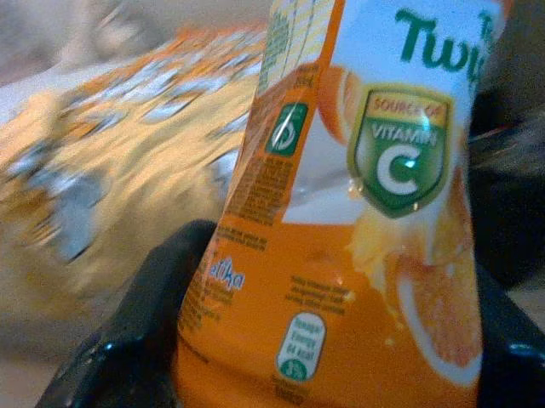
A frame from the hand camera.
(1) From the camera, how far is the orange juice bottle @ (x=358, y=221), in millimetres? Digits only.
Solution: 66
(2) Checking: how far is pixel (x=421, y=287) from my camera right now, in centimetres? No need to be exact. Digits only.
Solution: 7
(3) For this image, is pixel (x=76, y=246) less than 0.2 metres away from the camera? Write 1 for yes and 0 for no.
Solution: 0
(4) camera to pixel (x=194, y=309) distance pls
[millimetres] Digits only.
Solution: 61
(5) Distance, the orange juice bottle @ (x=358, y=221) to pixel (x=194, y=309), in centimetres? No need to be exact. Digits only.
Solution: 3
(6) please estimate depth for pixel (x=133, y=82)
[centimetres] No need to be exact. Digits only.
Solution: 100
